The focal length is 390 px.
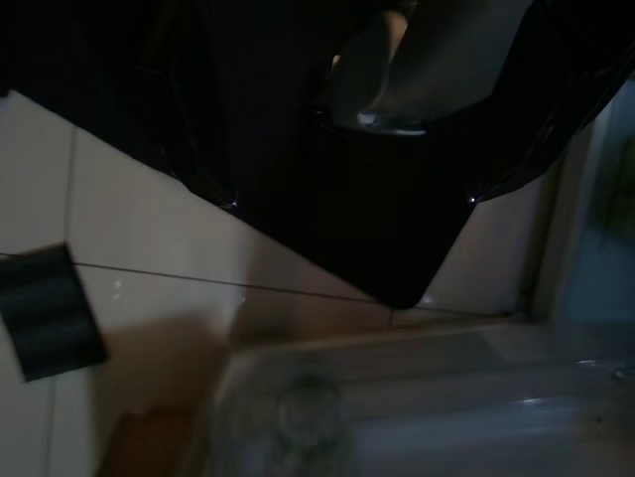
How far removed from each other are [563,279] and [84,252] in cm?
81.7

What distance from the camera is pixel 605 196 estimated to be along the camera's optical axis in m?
0.63

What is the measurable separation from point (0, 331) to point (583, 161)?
1018 mm

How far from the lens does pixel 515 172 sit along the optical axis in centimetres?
9.4

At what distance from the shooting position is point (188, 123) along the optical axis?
78 mm

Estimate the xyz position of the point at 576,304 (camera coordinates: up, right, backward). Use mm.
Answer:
(-99, 435, -653)

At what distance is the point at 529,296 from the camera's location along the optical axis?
750 millimetres

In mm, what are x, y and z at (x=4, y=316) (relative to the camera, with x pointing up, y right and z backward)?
(-116, -513, -638)

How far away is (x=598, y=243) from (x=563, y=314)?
0.13 m

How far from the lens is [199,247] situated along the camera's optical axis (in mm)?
666

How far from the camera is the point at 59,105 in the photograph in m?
0.62

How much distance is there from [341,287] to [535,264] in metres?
0.37

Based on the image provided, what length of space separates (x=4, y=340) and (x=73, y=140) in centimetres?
35.2

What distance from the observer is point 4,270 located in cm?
63.0

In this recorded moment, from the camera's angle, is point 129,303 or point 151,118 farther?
point 129,303

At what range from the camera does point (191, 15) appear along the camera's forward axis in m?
0.07

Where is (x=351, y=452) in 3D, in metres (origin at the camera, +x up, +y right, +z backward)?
(-0.155, 0.026, -0.293)

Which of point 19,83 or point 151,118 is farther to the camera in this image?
point 19,83

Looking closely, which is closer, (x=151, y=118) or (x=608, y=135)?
(x=151, y=118)

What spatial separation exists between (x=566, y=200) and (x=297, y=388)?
623 millimetres

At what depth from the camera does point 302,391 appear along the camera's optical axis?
321 millimetres
